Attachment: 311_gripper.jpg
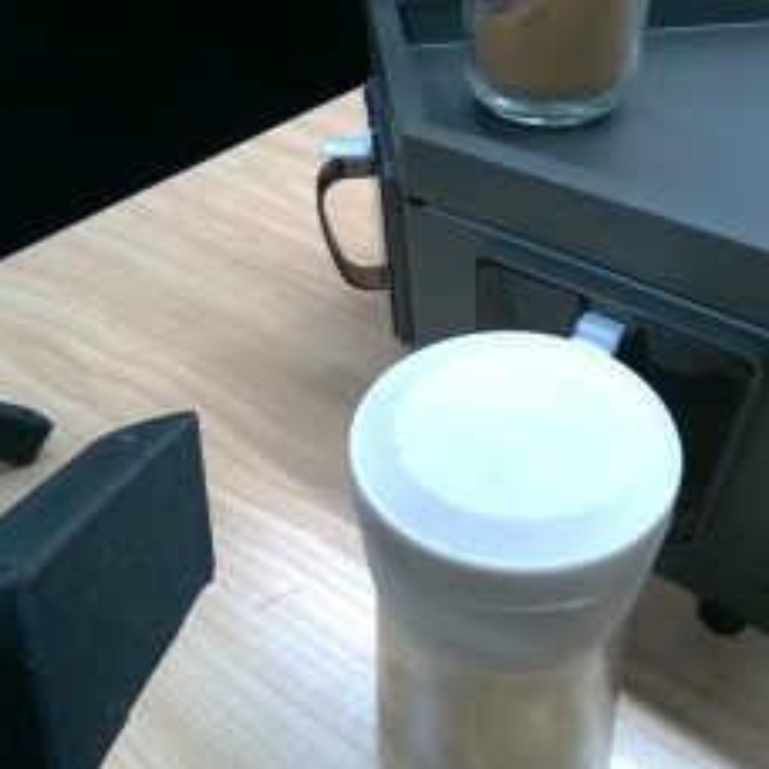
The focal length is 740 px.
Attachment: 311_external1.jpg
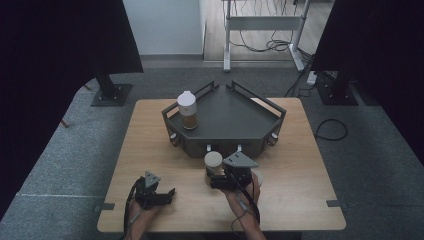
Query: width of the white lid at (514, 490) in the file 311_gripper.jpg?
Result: 5.1 cm
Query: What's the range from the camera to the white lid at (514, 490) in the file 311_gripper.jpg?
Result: 11.4 cm
